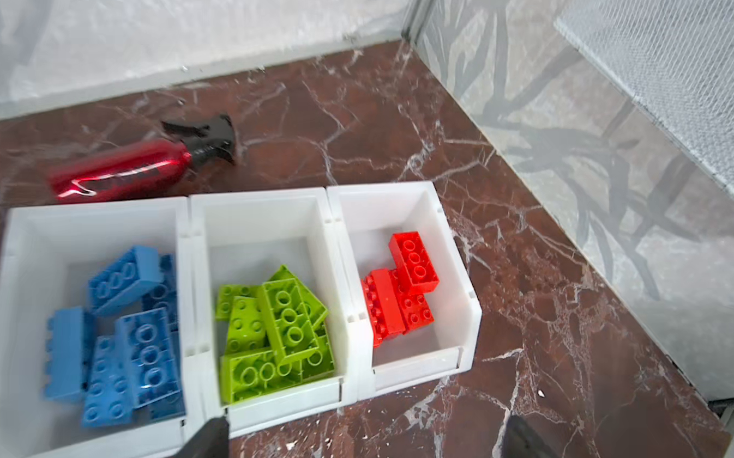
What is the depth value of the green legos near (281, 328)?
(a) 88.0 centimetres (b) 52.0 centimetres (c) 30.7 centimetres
c
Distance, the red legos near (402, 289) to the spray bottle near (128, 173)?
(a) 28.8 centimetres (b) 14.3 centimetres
a
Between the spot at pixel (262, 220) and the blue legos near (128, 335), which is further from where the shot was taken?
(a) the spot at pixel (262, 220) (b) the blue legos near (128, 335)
a
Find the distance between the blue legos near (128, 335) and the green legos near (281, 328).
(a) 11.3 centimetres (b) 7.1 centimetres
a
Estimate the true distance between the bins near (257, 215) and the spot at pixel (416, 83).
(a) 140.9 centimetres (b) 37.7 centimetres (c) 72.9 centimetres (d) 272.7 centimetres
b
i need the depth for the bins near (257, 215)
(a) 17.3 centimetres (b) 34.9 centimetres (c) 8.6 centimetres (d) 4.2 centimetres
b
